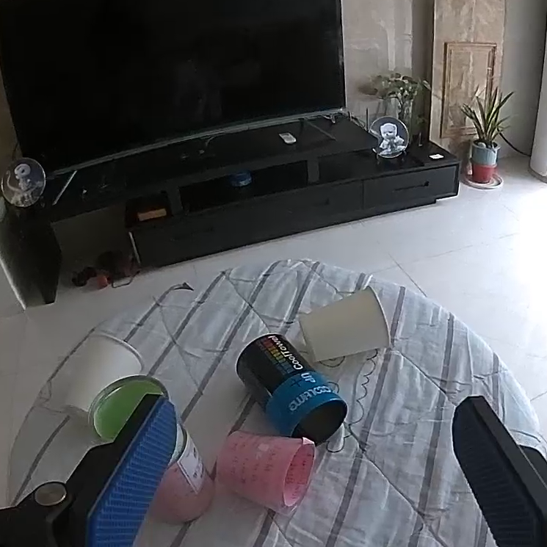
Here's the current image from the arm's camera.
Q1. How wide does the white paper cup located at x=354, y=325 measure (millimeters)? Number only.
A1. 59

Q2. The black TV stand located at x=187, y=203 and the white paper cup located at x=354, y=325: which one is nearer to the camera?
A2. white paper cup

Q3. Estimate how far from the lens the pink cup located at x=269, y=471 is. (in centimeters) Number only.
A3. 34.6

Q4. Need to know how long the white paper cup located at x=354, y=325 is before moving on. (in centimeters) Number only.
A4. 8.8

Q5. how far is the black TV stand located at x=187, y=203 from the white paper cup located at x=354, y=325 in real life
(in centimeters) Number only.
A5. 151.3

